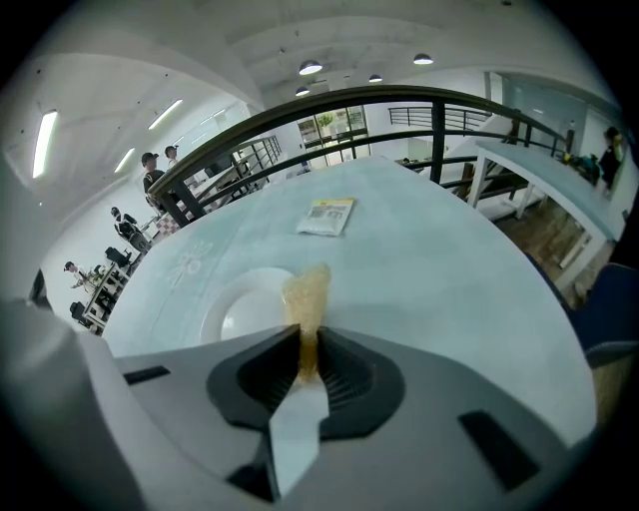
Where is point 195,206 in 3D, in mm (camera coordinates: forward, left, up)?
(693, 651, 261)

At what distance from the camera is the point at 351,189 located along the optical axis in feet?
1.05

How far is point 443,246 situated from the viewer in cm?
15.6

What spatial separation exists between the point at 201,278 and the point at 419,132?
1.05 meters

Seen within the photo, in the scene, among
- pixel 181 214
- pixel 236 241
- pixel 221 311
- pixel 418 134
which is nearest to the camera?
pixel 221 311

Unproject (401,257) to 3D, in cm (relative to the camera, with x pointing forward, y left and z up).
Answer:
(16.7, -10.9, -0.6)

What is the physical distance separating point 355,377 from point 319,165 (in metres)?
6.71

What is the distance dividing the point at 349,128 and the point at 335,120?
2.000ft

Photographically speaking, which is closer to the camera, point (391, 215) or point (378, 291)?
point (378, 291)

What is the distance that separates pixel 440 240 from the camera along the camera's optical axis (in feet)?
0.54

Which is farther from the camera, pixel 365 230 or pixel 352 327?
pixel 365 230

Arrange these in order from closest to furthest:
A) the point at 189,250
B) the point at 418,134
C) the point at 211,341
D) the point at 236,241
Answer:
the point at 211,341 < the point at 236,241 < the point at 189,250 < the point at 418,134

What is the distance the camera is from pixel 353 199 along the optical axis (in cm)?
27.6

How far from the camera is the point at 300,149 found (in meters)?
5.19

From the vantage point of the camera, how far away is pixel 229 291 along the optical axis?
198mm

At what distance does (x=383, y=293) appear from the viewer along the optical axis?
0.14 m

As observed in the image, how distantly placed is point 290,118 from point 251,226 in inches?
20.07

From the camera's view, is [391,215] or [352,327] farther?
[391,215]

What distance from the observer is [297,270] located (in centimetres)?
20.3

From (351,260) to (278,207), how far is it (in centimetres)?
25.7

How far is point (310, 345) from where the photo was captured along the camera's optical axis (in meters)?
0.10

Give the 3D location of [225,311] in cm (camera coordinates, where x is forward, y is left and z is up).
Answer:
(18.3, 12.0, -8.2)

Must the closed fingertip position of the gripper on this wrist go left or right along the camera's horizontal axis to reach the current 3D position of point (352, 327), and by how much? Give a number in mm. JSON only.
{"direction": "right", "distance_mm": 46}

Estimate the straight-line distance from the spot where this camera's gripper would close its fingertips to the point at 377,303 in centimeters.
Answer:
8.1

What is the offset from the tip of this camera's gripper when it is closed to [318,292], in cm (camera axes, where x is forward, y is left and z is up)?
(0.0, -1.1, 2.4)

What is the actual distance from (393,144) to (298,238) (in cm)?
619.3

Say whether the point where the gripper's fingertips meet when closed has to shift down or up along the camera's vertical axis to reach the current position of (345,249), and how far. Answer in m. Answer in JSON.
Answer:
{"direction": "up", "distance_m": 0.058}
